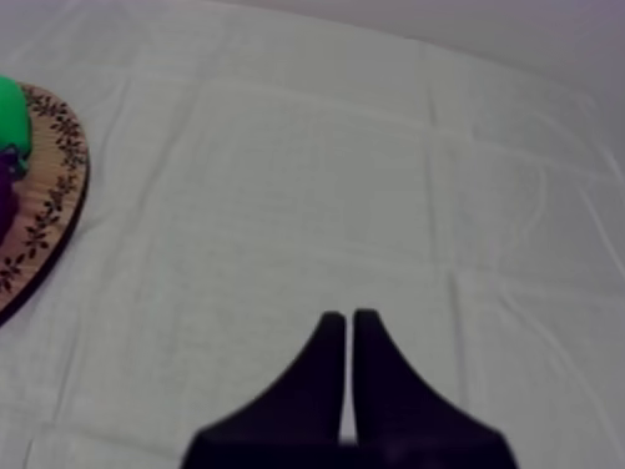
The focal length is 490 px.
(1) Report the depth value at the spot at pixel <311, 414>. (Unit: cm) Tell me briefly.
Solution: From where the picture was taken, the spot at pixel <311, 414> is about 6.7 centimeters away.
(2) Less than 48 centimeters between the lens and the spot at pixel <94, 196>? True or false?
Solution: True
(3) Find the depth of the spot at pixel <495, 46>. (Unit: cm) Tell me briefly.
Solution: In this image, the depth of the spot at pixel <495, 46> is roughly 58.6 centimeters.
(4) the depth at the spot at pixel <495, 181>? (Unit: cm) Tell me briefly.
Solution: From the lens, the spot at pixel <495, 181> is about 42.7 centimeters away.
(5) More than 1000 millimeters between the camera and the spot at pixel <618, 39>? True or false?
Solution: False
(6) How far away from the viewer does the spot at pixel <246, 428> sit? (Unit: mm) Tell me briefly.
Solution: Seen from the camera, the spot at pixel <246, 428> lies at a depth of 63 millimeters.
